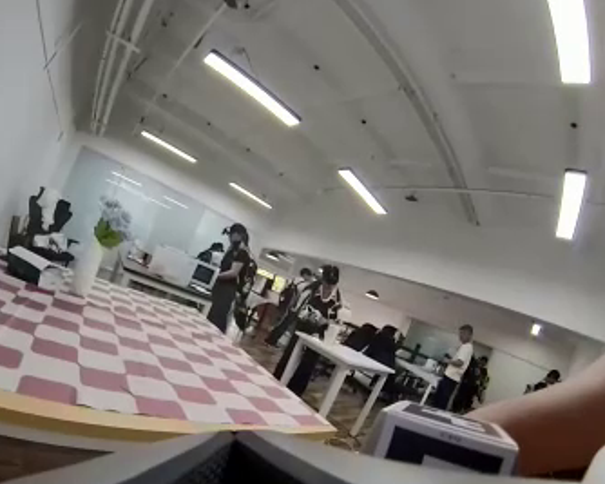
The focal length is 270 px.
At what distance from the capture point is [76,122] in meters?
3.031

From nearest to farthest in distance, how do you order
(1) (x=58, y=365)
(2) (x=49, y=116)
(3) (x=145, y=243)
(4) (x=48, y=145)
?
(1) (x=58, y=365) → (2) (x=49, y=116) → (4) (x=48, y=145) → (3) (x=145, y=243)

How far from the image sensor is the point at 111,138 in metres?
3.482

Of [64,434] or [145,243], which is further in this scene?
[145,243]

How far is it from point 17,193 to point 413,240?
5.149 m

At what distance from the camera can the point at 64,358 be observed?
30.4 centimetres

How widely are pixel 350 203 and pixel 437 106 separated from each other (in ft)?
8.213

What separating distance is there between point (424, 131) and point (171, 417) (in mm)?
3424

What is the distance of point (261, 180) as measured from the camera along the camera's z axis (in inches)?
196.30

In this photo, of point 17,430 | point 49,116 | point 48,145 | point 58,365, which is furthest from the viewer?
point 48,145

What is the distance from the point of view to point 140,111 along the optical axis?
3.745 m

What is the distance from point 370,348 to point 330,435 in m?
3.172

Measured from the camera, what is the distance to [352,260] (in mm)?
4615

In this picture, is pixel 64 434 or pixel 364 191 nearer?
pixel 64 434

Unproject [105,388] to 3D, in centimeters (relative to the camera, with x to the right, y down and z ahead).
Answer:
(-28.5, 21.4, 29.6)

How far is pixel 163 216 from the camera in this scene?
387.7cm

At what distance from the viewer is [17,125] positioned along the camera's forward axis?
1.334m

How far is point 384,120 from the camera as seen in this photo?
3.107 meters

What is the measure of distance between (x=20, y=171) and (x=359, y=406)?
4613 millimetres

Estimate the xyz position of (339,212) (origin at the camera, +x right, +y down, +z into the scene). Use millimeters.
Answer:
(639, -499, 4951)

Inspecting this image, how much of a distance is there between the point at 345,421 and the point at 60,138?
4702 millimetres

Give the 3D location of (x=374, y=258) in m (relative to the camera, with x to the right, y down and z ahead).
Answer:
(1.137, 0.241, 4.516)

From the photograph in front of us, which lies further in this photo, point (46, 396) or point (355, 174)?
point (355, 174)
